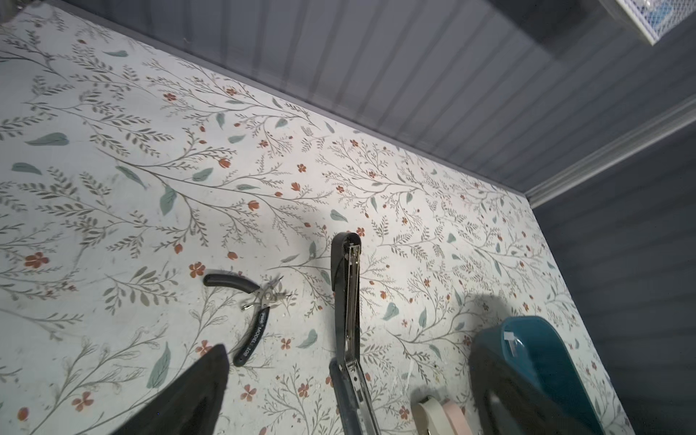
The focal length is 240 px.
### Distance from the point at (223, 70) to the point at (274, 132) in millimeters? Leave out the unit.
158

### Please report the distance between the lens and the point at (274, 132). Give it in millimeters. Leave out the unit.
424

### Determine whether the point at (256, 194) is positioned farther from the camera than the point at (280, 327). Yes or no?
yes

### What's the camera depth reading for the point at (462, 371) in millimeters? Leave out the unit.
374

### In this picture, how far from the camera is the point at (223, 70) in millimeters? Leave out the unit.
450

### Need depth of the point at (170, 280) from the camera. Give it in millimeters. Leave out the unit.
263

